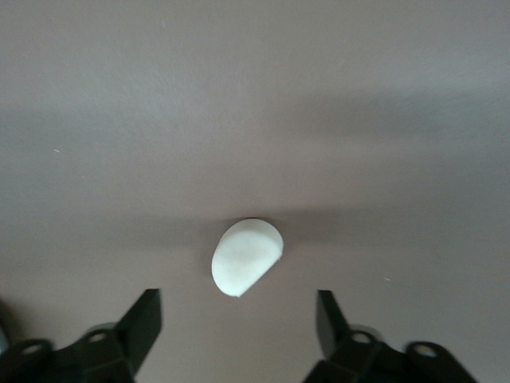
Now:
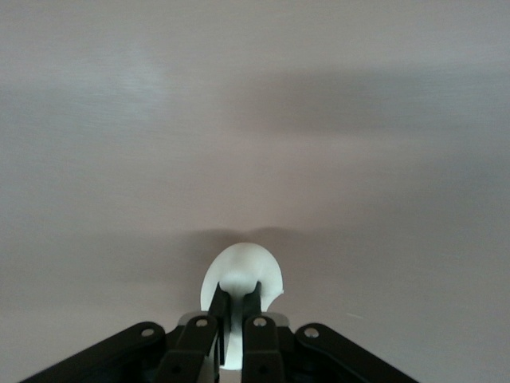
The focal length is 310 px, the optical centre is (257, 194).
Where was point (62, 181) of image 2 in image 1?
[180, 176]
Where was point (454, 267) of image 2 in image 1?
[462, 242]
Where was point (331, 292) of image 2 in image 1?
[369, 260]
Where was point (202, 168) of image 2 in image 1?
[279, 167]
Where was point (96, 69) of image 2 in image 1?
[211, 99]
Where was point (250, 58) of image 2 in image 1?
[317, 92]
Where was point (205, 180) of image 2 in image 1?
[281, 175]
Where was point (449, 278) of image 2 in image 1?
[458, 250]
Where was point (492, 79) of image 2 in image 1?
[485, 105]
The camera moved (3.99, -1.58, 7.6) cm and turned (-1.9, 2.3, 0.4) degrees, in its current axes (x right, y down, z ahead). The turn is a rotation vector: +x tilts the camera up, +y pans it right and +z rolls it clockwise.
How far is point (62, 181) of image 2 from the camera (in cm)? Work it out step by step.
Match in image 1: (180, 176)
Lens distortion: small
Without the rotation = (180, 176) rotated by (1.9, -2.3, -0.4) degrees = (166, 166)
Parallax in x = 166 - 62 = 104 px
Pixels from centre = 166 - 257 = -91 px
Depth = (focal length · move right - pixels from centre · move ahead) / parallax = (310 · 3.99 - (-91) · 7.6) / 104 = (1236.9 - (-691.6)) / 104 = 1928.5 / 104 = 18.5 cm
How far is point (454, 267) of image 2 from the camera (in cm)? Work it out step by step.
Match in image 1: (462, 242)
Lens distortion: small
Without the rotation = (462, 242) rotated by (1.9, -2.3, -0.4) degrees = (444, 229)
Parallax in y = 229 - 267 = -38 px
Pixels from centre = 229 - 194 = 35 px
Depth = (focal length · move down - pixels from centre · move ahead) / parallax = (310 · (-1.58) - 35 · 7.6) / (-38) = (-489.8 - 266) / (-38) = -755.8 / (-38) = 19.9 cm
